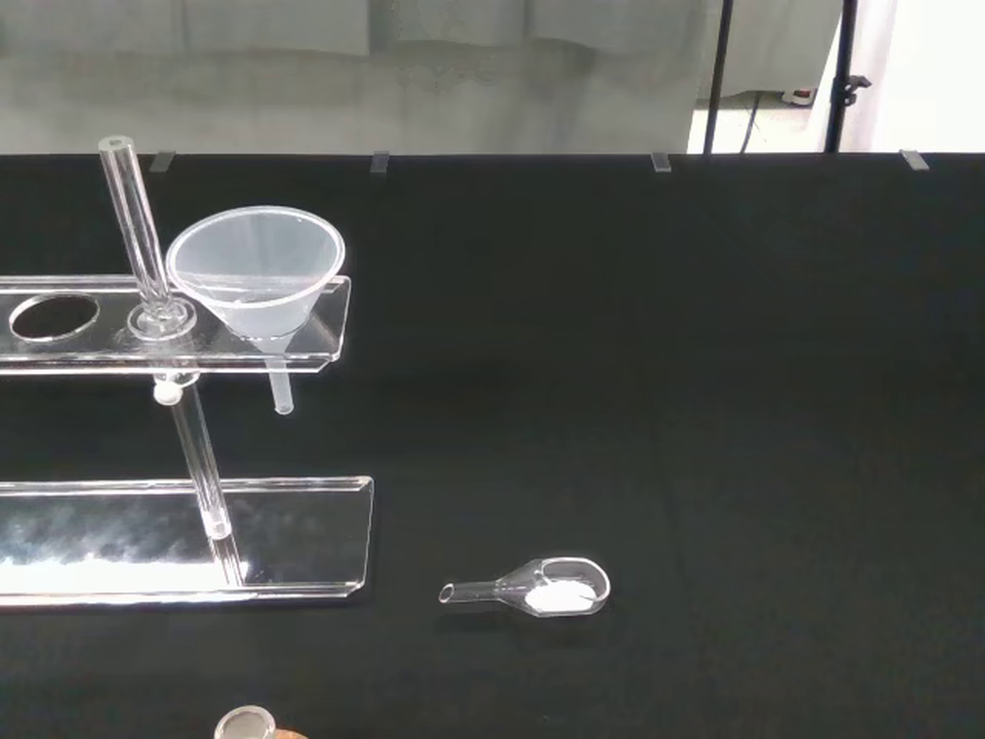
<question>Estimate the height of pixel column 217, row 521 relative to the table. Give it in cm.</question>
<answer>approx. 2.1 centimetres</answer>
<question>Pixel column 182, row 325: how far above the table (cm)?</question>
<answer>approx. 18.5 centimetres</answer>
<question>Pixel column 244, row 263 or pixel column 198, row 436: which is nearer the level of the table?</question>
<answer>pixel column 198, row 436</answer>
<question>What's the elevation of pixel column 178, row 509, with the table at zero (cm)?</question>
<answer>approx. 0.0 centimetres</answer>
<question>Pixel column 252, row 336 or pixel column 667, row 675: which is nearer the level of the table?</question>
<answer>pixel column 667, row 675</answer>
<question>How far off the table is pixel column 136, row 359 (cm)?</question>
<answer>approx. 18.2 centimetres</answer>
